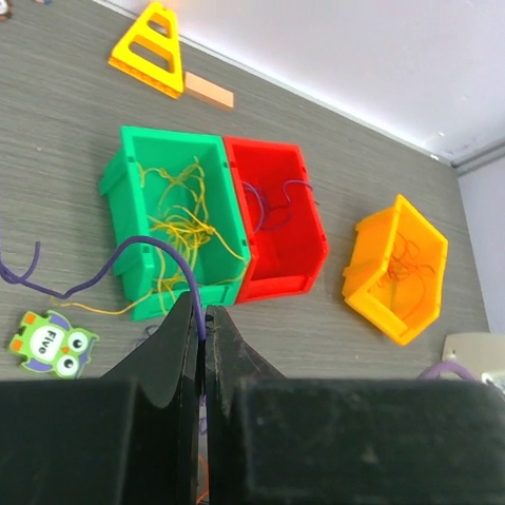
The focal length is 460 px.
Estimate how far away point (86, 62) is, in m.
0.531
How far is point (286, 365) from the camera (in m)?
0.556
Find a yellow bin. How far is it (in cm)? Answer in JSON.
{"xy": [381, 268], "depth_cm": 59.5}
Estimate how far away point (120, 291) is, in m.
0.469
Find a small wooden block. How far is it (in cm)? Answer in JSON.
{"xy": [204, 90], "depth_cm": 60.7}
